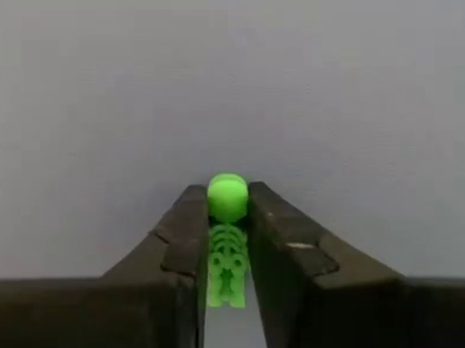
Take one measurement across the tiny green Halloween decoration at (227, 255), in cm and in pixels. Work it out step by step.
Physical size ≈ 3.3 cm
Edge pixels: (227, 301), (229, 173)
Size in the image = √((229 − 227)² + (301 − 173)²) = 128 px
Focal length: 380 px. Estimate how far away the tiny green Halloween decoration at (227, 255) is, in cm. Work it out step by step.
Distance = focal length × physical size / size in the image = 380 × 3.3 / 128 = 9.8 cm
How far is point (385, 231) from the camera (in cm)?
10.2
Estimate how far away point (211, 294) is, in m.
0.097
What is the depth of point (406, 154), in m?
0.102
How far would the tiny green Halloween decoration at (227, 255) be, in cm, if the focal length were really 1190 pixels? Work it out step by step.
Distance = focal length × physical size / size in the image = 1190 × 3.3 / 128 = 30.7 cm
